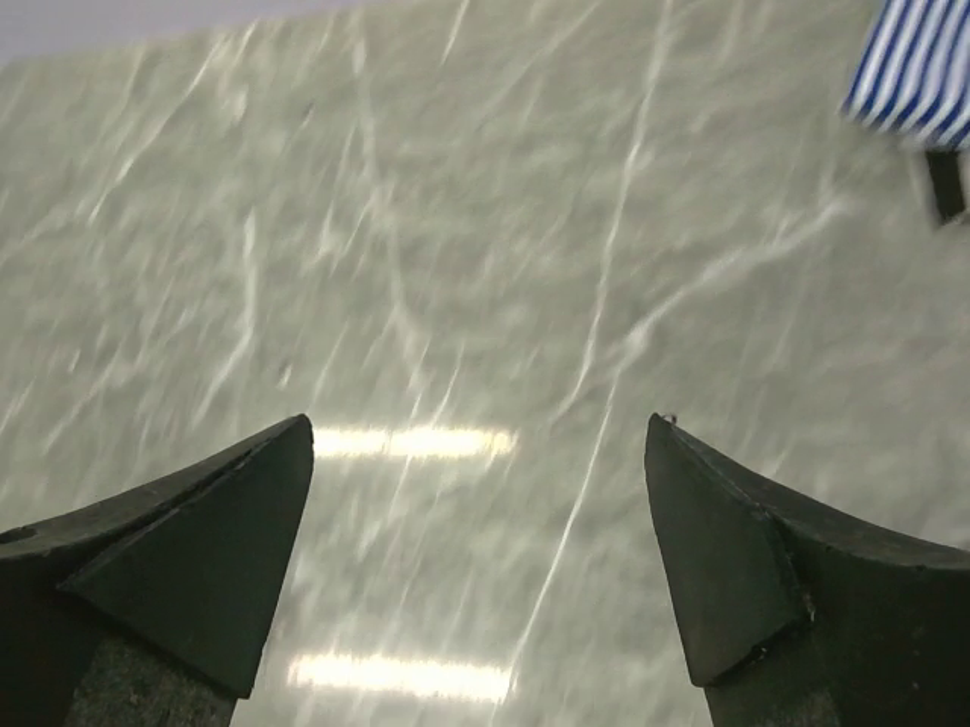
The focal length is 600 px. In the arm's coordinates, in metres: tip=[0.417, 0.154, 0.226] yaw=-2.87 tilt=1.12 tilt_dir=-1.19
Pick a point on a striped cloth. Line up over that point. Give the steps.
Striped cloth: at (911, 79)
Going straight down, the gripper lands at: (568, 472)
Gap right in the image ≈ 0.189 m
Gap up in the image ≈ 0.199 m
Image right, in the arm's axes = (cos(yaw), sin(yaw)) = (cos(-2.87), sin(-2.87)) = (-0.963, -0.268)
Image up, in the arm's axes = (-sin(yaw), cos(yaw)) = (0.268, -0.963)
Move = gap right · image right + gap up · image up = 0.189 · (-0.963, -0.268) + 0.199 · (0.268, -0.963) = (-0.129, -0.242) m
New position = tip + move = (0.417, 0.154) + (-0.129, -0.242) = (0.288, -0.088) m
Length of the move = √((-0.129)² + (-0.242)²) = 0.274 m
Already lined up (within 0.02 m)? 0.274 ≥ 0.02, so no
